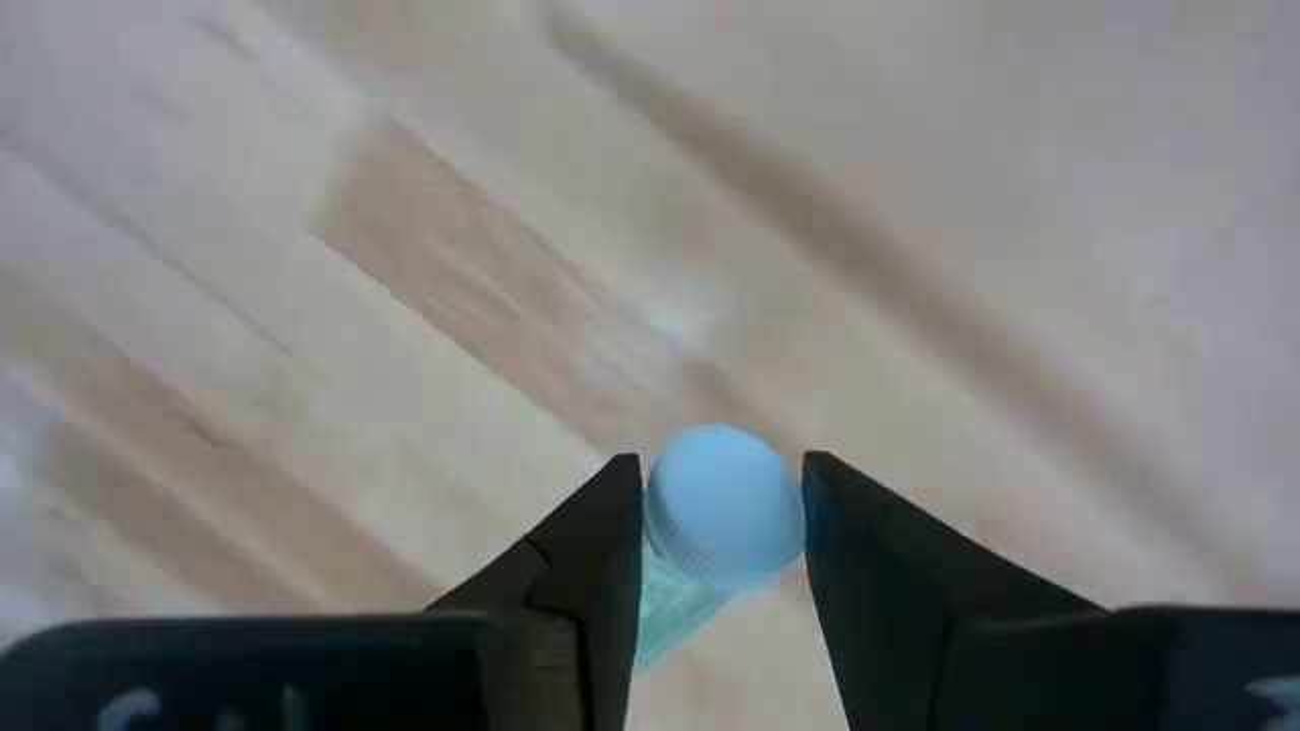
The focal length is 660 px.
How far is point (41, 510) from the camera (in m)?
0.271
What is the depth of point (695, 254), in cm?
17.8
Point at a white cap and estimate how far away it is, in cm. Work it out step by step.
Pixel: (724, 506)
Opposite edges: (725, 425), (725, 589)
Size in pixels = 589 - 425 = 164 px
Actual size ~ 2.5 cm
Distance from the camera = focal length * actual size / size in pixels = 660 * 2.5 / 164 = 10.1 cm
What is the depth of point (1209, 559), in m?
0.179
